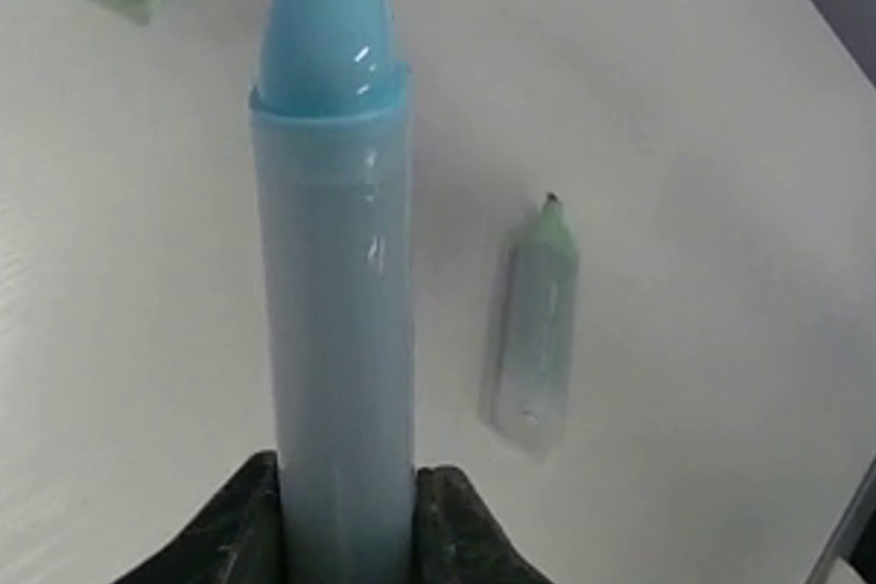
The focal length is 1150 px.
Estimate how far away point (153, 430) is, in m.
0.279
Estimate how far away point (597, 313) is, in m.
0.409
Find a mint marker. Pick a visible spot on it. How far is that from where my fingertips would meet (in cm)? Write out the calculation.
Where the fingertips would meet: pixel (357, 483), depth ≈ 14.9 cm
Mint marker: pixel (331, 80), depth ≈ 9.6 cm
Forward = object depth − fingertip depth = 9.6 − 14.9 = -5.3 cm
Right of the fingertips ≈ 0.0 cm
Down from the fingertips ≈ -4.0 cm
Total distance = √(forward² + right² + down²) = √((-5.3)² + 0.0² + (-4.0)²) = 6.6 cm
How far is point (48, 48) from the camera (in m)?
0.311
